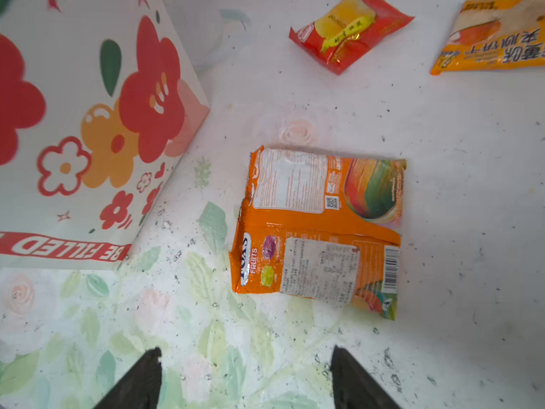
> Sliding the orange-white snack packet at column 316, row 243 straight sideways in the image until it meets the yellow-orange packet at column 506, row 34, which direction would it travel: left or right?
right
> To line the yellow-orange packet at column 506, row 34 up horizontally with the orange-white snack packet at column 316, row 243 in the image, which way should it slide, left or right?
left
> Trimming the picture strip by strip from its bottom, does the orange-white snack packet at column 316, row 243 survive longer than the yellow-orange packet at column 506, row 34?
no
